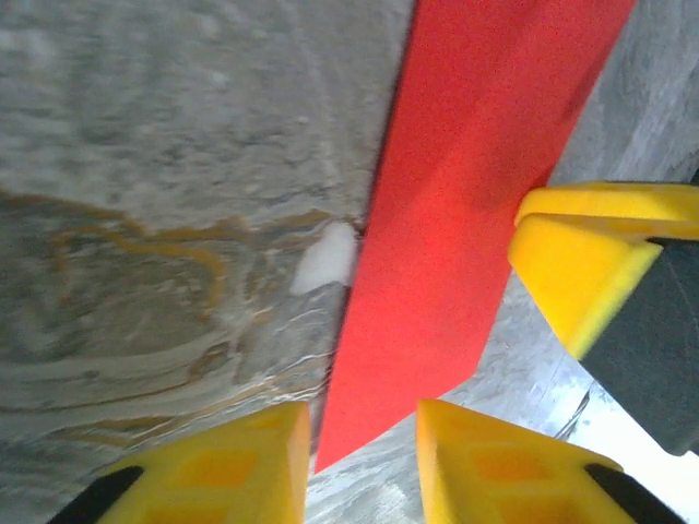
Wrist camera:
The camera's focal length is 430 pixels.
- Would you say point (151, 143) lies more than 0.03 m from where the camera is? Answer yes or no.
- Yes
